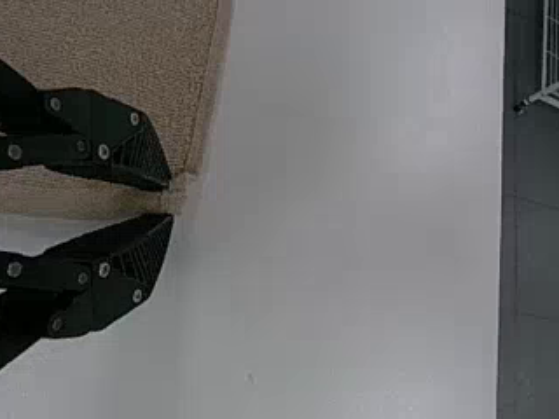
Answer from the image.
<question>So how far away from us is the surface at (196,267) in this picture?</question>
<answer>Somewhere near 20.6 cm.</answer>
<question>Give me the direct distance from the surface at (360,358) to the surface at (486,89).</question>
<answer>Roughly 22.2 cm in a straight line.</answer>
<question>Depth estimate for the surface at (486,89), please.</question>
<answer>I'd estimate 28.3 cm.</answer>
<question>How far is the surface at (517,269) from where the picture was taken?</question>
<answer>The depth is 123.8 cm.</answer>
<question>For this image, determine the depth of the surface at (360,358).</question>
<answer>The depth is 21.8 cm.</answer>
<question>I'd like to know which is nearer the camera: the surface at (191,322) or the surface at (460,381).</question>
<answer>Pretty sure it's the surface at (191,322).</answer>
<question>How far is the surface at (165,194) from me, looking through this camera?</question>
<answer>Close to 20.8 cm.</answer>
